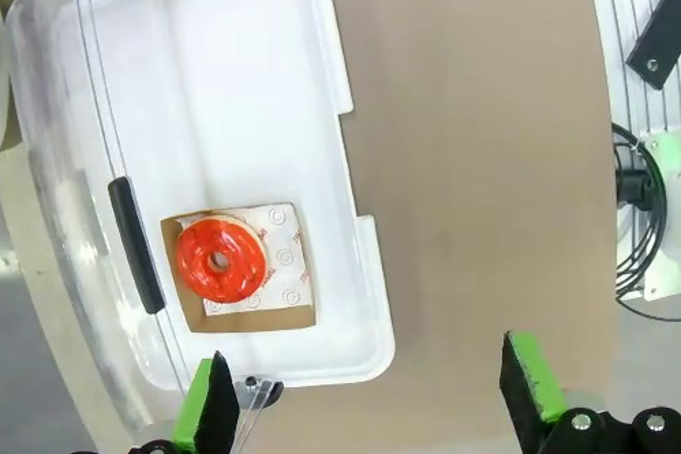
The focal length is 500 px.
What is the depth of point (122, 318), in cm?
53.5
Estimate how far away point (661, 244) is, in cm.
56.3
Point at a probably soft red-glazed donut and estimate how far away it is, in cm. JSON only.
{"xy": [219, 250], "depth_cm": 47.7}
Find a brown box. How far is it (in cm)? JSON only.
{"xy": [300, 315], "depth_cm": 50.9}
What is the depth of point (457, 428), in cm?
54.6
